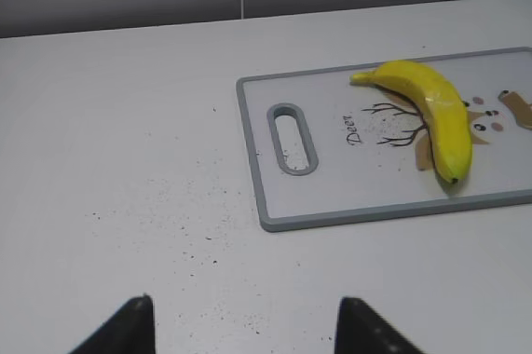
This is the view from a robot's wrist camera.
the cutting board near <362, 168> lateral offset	11.9 cm to the right
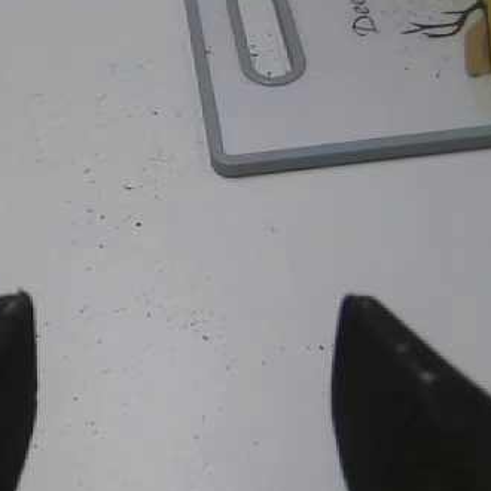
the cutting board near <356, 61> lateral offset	10.9 cm to the right
